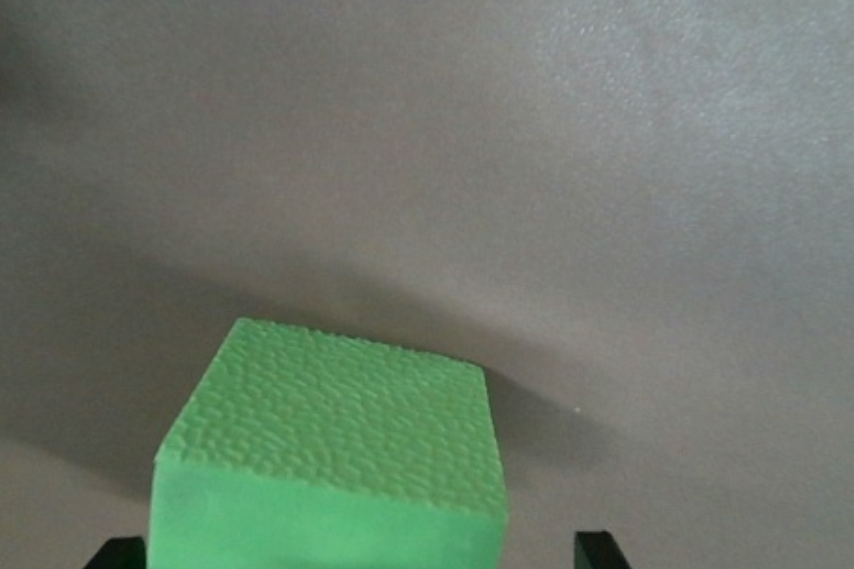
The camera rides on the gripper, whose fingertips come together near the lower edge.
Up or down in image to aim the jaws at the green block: Up
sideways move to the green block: 0.003 m to the left
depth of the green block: 0.122 m
